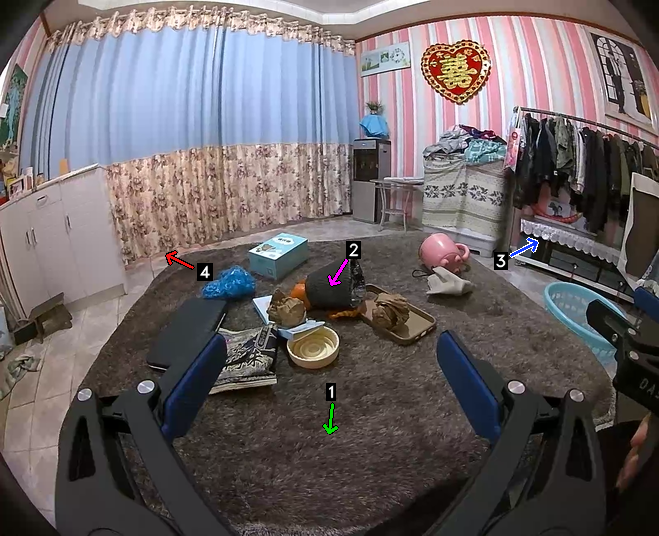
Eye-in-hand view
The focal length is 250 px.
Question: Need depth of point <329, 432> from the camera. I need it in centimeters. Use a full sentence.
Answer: Point <329, 432> lies at roughly 18.7 cm from the camera.

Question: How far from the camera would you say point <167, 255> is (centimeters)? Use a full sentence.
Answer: Along the camera's viewing axis, point <167, 255> is 203.5 cm out.

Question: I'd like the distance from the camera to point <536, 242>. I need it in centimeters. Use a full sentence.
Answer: From the lens, point <536, 242> is about 157.5 cm away.

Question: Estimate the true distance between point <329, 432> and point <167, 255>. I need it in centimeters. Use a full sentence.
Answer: Between point <329, 432> and point <167, 255>, the distance is 239.8 cm.

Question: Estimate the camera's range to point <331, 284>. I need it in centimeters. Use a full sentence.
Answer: The image puts point <331, 284> at a depth of 35.0 cm.

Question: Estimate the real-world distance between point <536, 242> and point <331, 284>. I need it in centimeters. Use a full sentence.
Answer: The estimated distance from point <331, 284> to point <536, 242> is 210.3 cm.

